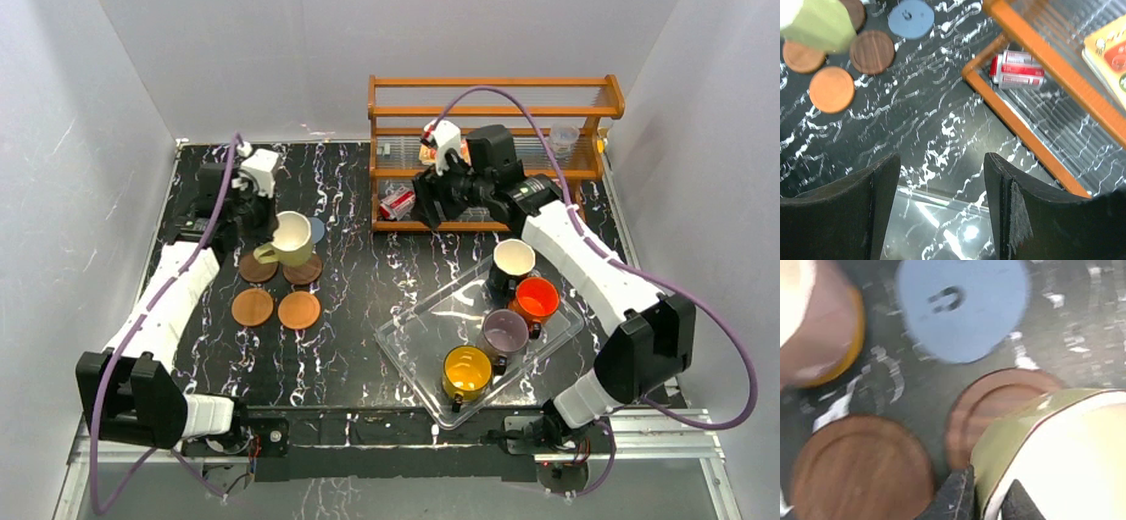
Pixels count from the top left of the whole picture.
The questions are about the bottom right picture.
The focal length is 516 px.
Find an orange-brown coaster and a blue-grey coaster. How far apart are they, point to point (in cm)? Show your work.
Orange-brown coaster: pixel (856, 346), depth ≈ 31.9 cm
Blue-grey coaster: pixel (962, 292), depth ≈ 32.8 cm
Difference in the image plane ≈ 7.4 cm
Depth difference = 32.8 − 31.9 = 0.9 cm
Total distance = √(difference in the image plane² + depth difference²) = √(7.4² + 0.9²) = 7.5 cm
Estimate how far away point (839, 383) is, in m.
0.328
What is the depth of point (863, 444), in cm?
32.1
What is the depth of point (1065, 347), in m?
0.330
